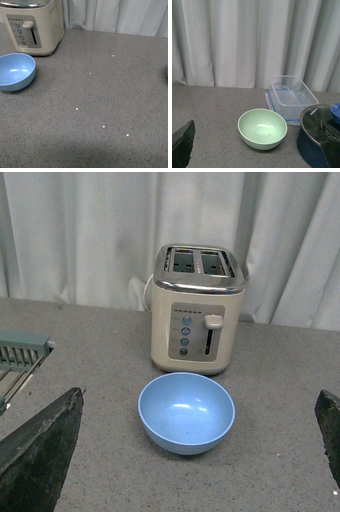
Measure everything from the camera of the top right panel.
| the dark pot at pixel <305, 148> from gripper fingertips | 31.7 centimeters |
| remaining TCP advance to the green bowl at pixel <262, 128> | 25.6 centimeters |
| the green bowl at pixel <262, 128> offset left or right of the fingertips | right 5.9 centimeters |
